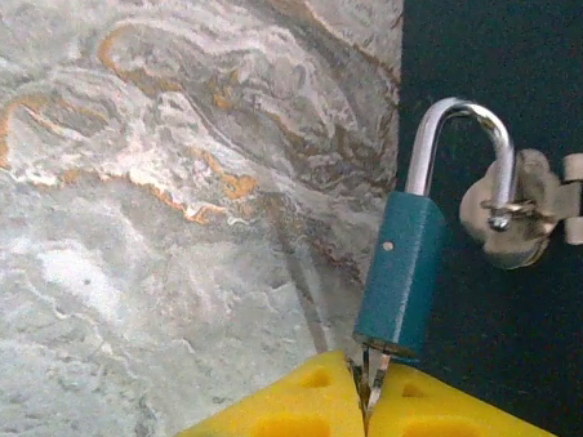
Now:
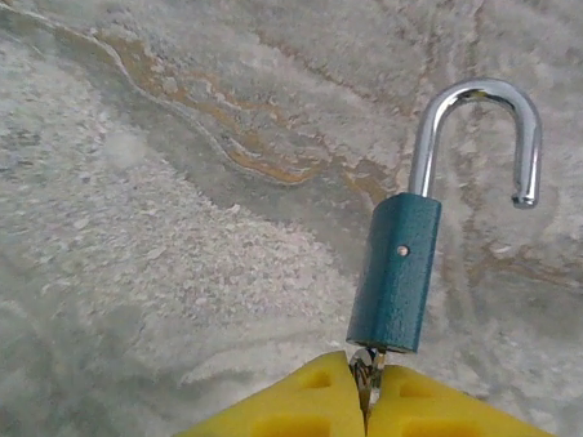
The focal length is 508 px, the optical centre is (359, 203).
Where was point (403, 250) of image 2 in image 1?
moved
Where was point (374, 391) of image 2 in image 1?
on the gripper
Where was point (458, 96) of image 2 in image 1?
moved
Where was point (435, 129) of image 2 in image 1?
moved
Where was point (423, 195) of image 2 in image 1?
moved
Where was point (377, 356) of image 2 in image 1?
on the gripper
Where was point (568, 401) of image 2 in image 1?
out of view
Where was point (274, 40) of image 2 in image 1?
out of view
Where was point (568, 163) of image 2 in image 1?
out of view
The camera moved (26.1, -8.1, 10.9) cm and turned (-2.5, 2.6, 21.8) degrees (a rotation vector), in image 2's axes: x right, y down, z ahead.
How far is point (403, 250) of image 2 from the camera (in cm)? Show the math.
Match in image 1: it moved, so can't triangulate
Depth ~ 8.1 cm
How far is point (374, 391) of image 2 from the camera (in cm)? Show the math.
Match in image 1: it moves with the camera, so can't triangulate
Depth ~ 7.9 cm
